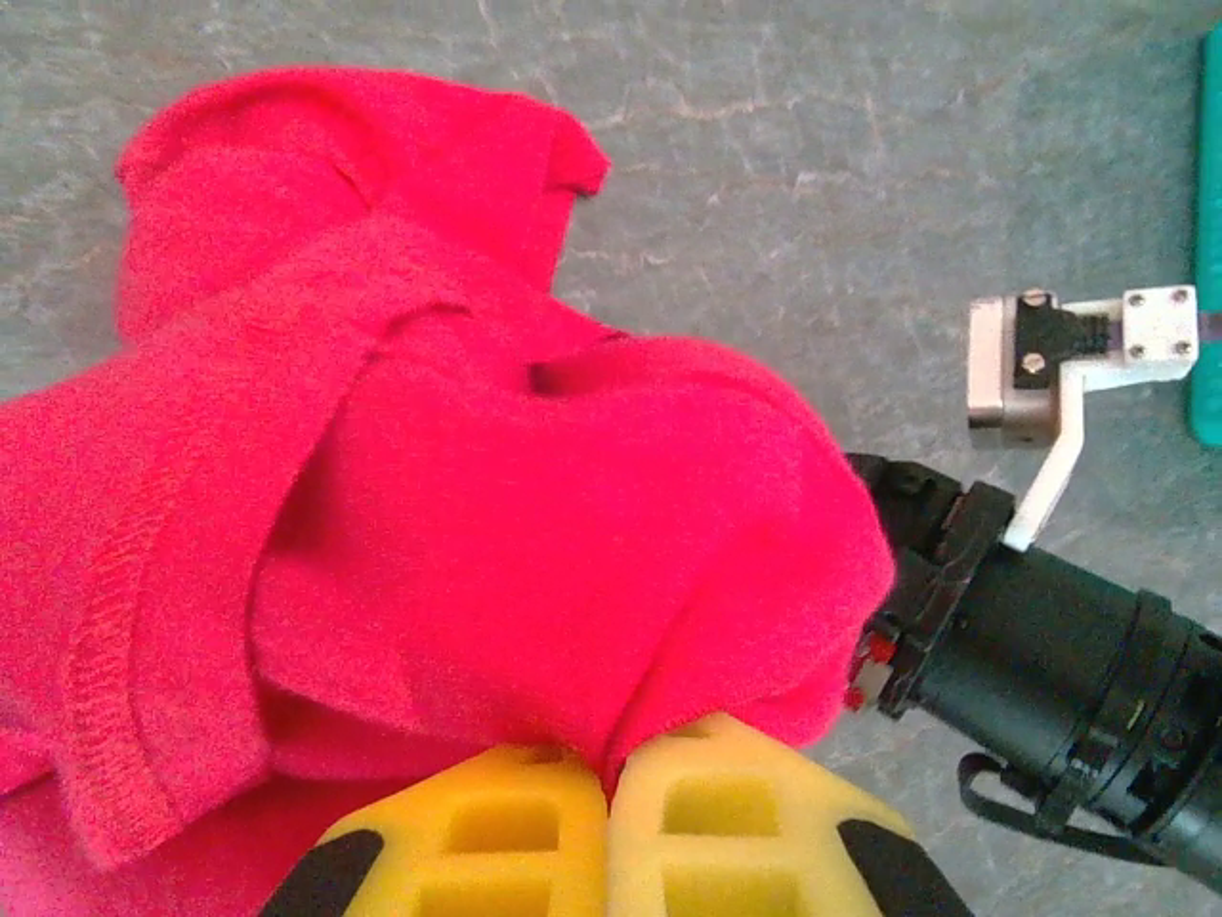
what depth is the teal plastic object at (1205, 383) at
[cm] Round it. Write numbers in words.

Forty-four centimetres.

